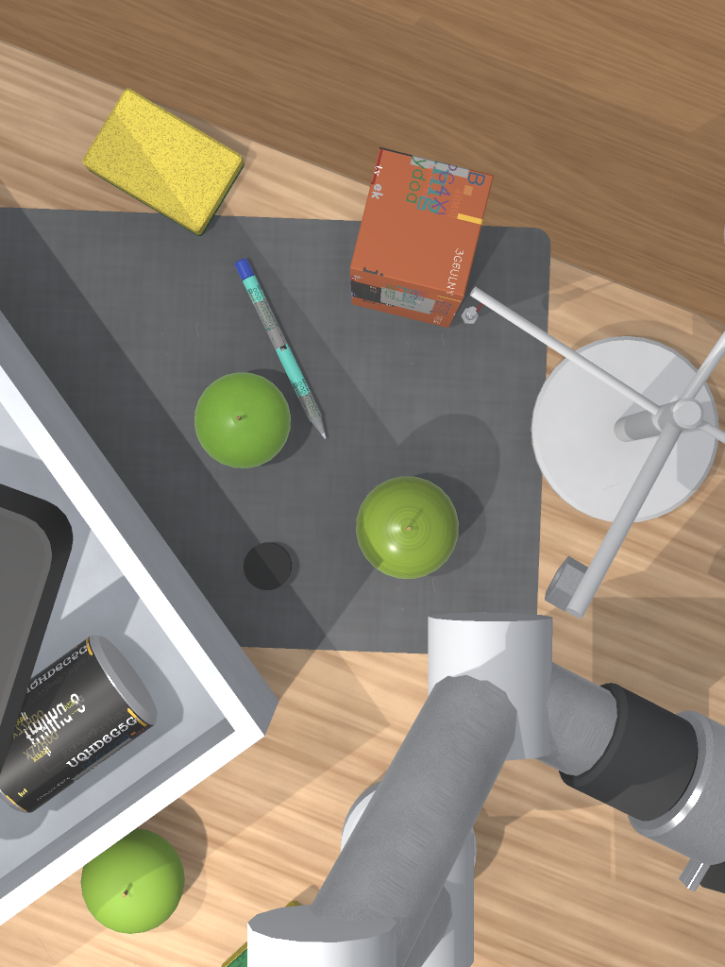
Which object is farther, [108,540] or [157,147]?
[157,147]

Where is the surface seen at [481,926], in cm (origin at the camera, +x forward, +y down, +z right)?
(115.5, 31.0, 8.3)

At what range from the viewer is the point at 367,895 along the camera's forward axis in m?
0.798

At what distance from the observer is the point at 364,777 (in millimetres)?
1155

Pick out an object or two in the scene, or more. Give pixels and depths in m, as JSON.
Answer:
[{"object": "pen", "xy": [279, 344], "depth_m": 1.148}, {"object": "sponge", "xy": [163, 161], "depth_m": 1.133}]

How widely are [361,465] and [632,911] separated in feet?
1.198

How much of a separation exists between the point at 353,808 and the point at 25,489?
12.49 inches

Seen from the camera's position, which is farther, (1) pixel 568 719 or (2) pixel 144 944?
(2) pixel 144 944

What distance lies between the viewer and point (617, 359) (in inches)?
45.03

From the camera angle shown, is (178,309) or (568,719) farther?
(178,309)

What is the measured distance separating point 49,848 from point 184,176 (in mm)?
465

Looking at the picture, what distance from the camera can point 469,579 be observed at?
1156 mm

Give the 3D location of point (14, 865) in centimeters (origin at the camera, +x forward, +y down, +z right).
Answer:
(115.2, 26.6, -24.3)

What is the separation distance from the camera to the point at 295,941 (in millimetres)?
750

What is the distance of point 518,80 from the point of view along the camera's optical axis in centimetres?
196.1

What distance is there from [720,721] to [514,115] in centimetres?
100.8

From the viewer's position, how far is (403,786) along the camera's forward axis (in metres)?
0.851

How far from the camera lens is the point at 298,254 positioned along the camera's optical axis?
1.158 meters
